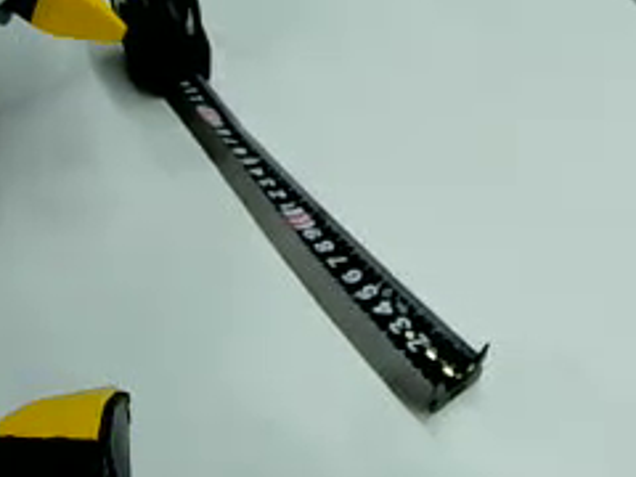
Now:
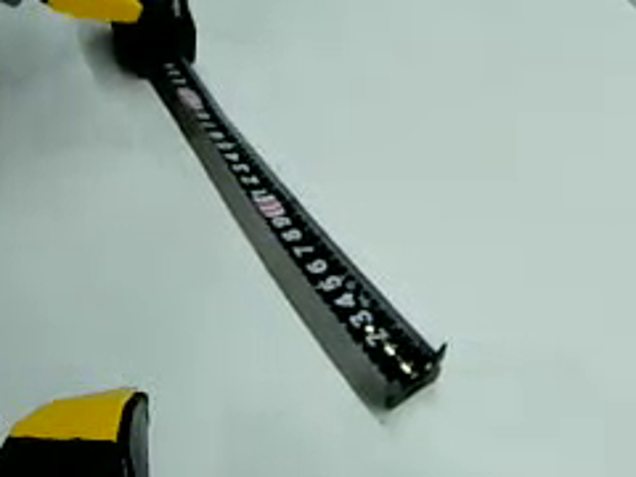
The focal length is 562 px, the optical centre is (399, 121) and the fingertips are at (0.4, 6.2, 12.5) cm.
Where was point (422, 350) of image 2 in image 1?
[463, 353]
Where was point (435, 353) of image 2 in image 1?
[477, 355]
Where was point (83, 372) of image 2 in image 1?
[81, 376]
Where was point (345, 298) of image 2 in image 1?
[383, 305]
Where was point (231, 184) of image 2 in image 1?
[258, 198]
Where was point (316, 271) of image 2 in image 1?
[352, 281]
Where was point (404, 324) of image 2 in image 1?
[443, 328]
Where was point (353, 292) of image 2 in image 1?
[391, 300]
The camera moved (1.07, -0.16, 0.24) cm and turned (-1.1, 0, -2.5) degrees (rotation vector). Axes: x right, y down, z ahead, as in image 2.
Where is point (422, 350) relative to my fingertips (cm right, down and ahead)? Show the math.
Same point in image 1: (463, 353)
Lens distortion: too large to triangulate
Depth by eye ~ 18.6 cm
Right of the camera ~ 0.8 cm
Down from the camera ~ 8.0 cm
Offset = (right, down, depth) - fingertips = (0.8, 8.0, 18.6) - (0.4, 6.2, 12.5) = (0.4, 1.8, 6.1) cm
Would the fingertips close on that exact spot? no
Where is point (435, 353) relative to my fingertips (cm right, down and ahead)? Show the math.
Same point in image 1: (477, 355)
Lens distortion: large, but it mostly cancels out here
Without the rotation = (477, 355) rotated by (1.1, 0, 2.5) degrees = (466, 346)
Parallax in x = 466 - 435 = 31 px
Pixels from centre = 466 - 399 = 67 px
Depth = (focal length * move right - pixels from centre * move ahead) / parallax = (562 * 1.07 - 67 * 0.24) / 31 = (601.34 - 16.08) / 31 = 585.26 / 31 = 18.9 cm
Right of the camera ~ 1.3 cm
Down from the camera ~ 8.3 cm
Offset = (right, down, depth) - fingertips = (1.3, 8.3, 18.9) - (0.4, 6.2, 12.5) = (0.9, 2.1, 6.4) cm
Would the fingertips close on that exact spot? no
